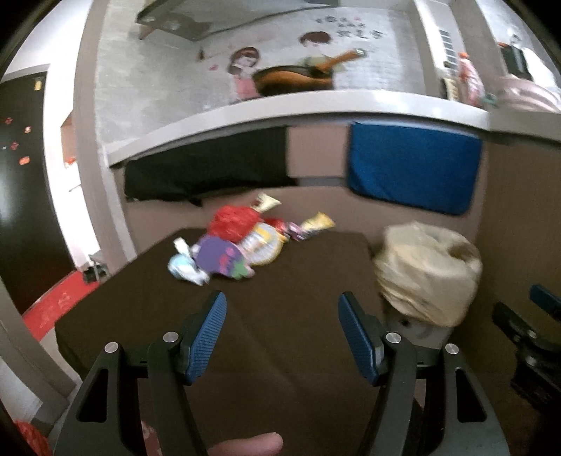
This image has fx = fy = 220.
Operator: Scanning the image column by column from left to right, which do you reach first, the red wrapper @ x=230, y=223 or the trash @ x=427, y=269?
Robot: The red wrapper.
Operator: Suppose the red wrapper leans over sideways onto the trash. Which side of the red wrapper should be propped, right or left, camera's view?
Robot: Right.
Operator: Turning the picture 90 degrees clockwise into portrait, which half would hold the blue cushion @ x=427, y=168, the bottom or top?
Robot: Bottom.
